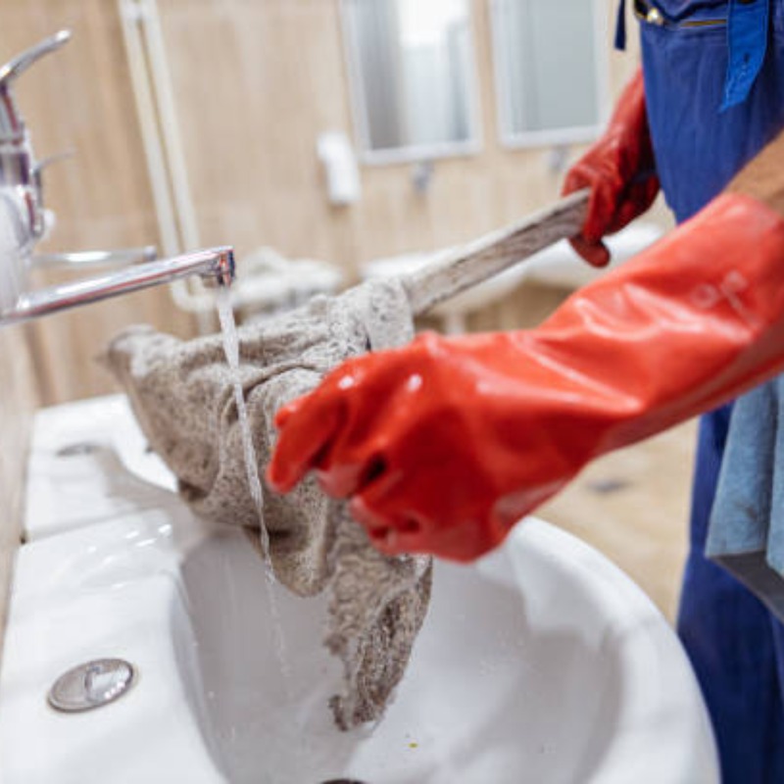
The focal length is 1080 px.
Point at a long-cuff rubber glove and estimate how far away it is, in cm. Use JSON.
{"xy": [616, 175], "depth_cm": 96.0}
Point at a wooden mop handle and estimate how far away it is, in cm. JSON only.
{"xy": [495, 253], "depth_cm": 84.5}
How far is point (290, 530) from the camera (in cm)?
75.1
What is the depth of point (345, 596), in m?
0.586
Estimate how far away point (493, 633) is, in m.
0.782
